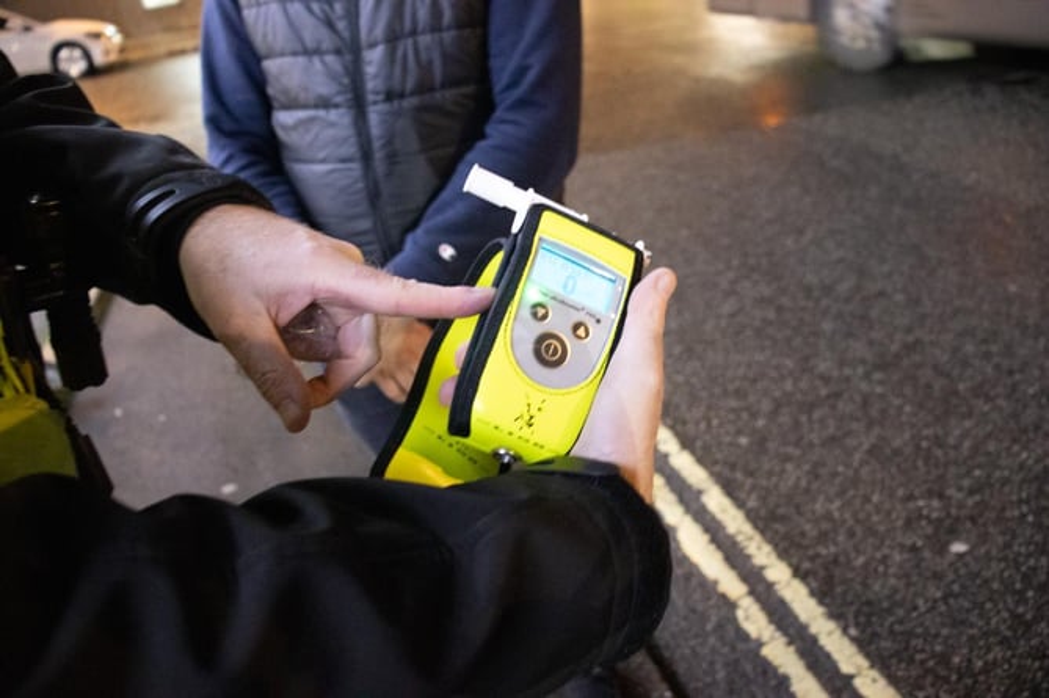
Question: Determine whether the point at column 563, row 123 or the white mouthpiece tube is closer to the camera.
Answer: white mouthpiece tube

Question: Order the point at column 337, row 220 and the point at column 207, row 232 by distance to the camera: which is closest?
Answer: point at column 207, row 232

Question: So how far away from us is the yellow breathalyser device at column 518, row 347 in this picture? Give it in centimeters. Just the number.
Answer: 64.5

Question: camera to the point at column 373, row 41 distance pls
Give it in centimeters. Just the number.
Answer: 86.0

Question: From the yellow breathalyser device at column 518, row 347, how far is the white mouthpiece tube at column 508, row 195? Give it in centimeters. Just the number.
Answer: 9.8

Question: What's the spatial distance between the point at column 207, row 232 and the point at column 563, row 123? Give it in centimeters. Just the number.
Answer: 36.1

